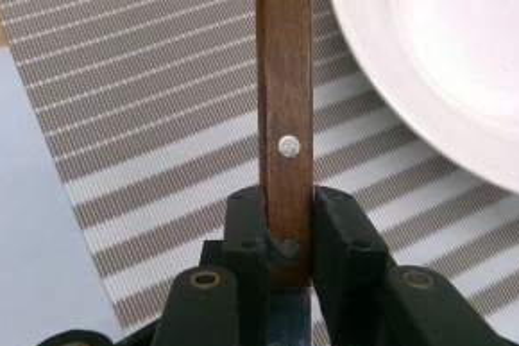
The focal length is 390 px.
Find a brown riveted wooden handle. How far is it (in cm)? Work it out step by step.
Position in the image: (294, 83)
Edge pixels: (260, 144), (312, 143)
Apparent size = √((312 − 260)² + (144 − 143)²) = 52 px
True size ≈ 1.3 cm
Depth = focal length × true size / apparent size = 390 × 1.3 / 52 = 9.8 cm
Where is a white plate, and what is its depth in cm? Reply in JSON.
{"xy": [500, 74], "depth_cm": 20.6}
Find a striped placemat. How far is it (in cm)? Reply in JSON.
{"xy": [138, 67], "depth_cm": 18.8}
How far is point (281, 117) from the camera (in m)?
0.098
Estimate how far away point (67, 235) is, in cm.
16.6
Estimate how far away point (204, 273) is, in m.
0.075
